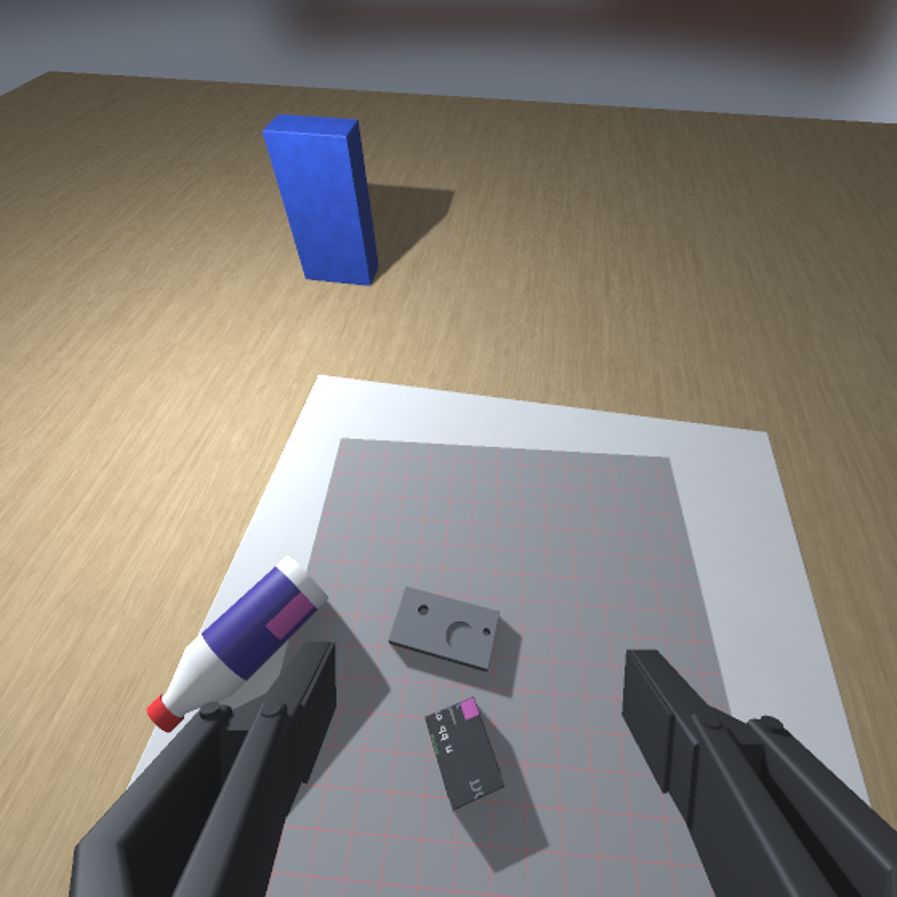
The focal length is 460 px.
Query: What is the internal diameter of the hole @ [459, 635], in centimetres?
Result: 2.8
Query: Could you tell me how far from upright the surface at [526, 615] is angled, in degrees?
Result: 90
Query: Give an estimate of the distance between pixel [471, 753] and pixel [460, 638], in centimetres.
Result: 9.8
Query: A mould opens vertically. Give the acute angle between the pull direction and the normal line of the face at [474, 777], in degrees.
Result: 0
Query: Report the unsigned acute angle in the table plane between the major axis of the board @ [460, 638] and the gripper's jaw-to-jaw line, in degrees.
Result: 14
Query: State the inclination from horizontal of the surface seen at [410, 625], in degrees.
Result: 0
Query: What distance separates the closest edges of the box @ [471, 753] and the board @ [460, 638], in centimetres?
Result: 2.7
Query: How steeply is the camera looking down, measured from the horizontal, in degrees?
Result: 55
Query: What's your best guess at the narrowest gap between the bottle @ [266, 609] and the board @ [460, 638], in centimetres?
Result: 7.1
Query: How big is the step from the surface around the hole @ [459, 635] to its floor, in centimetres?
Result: 0.3
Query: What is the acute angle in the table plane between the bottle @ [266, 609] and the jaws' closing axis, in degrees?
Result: 51
